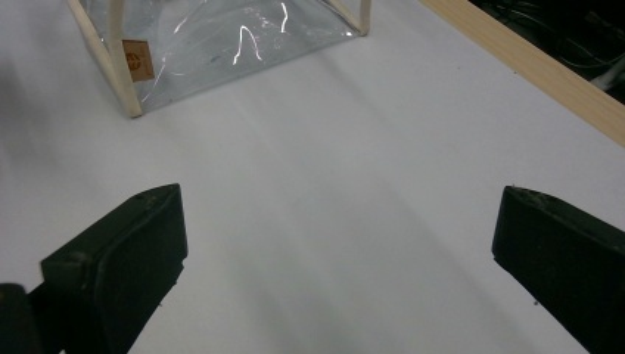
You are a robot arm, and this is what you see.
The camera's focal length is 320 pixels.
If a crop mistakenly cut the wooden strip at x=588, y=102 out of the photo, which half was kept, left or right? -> left
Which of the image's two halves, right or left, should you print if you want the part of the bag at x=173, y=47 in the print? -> left
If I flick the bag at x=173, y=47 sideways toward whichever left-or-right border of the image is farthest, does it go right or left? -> right
